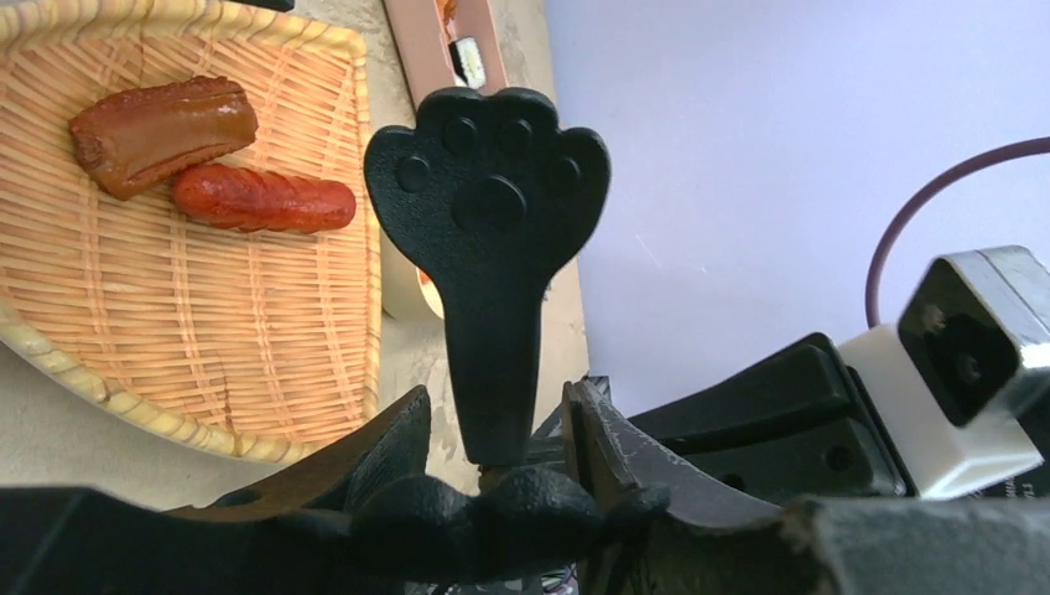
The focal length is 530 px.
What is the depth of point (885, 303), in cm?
68.6
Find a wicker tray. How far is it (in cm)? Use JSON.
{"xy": [198, 325], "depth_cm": 22.9}
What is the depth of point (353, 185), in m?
0.31
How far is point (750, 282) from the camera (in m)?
0.74
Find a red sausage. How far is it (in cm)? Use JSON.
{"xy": [238, 198], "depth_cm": 22.5}
